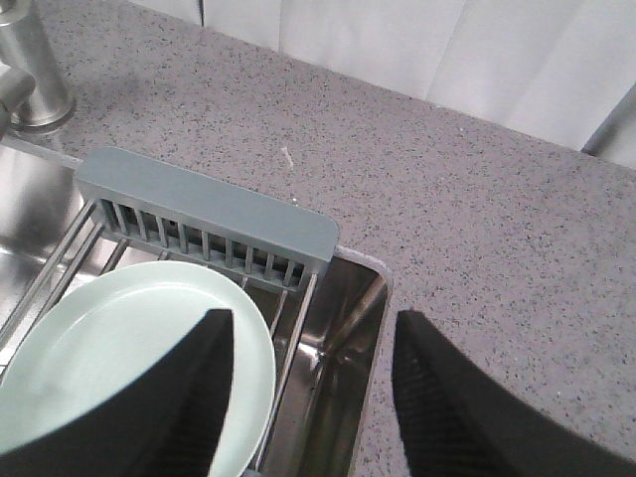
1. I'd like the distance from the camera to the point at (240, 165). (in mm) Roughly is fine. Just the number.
389
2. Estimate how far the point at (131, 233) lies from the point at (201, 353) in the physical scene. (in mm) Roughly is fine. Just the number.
337
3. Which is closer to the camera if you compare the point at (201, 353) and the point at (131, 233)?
point at (201, 353)
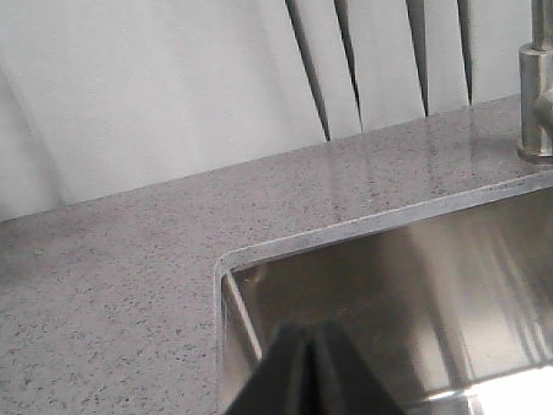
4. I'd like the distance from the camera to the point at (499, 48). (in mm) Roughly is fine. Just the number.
615
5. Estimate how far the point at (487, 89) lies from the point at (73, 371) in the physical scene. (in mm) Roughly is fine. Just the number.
487
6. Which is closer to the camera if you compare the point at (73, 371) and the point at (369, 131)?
point at (73, 371)
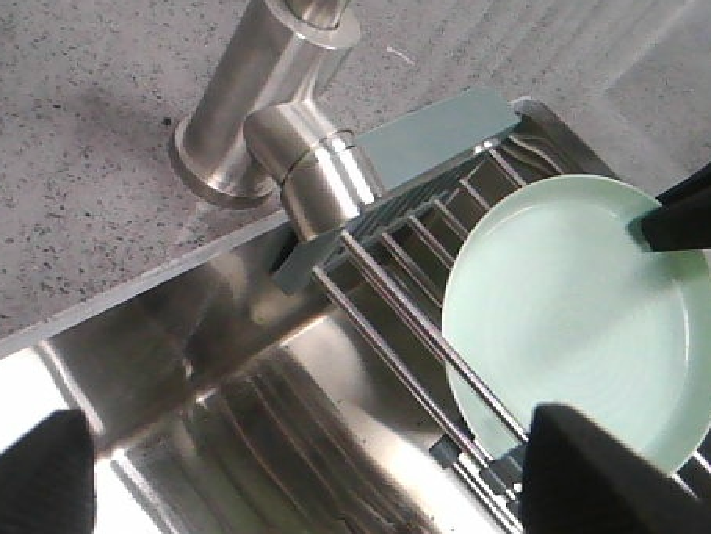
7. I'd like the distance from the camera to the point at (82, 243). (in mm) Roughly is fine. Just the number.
296
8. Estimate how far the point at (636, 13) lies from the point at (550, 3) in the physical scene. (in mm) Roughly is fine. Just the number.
148
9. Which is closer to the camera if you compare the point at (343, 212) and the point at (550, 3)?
point at (343, 212)
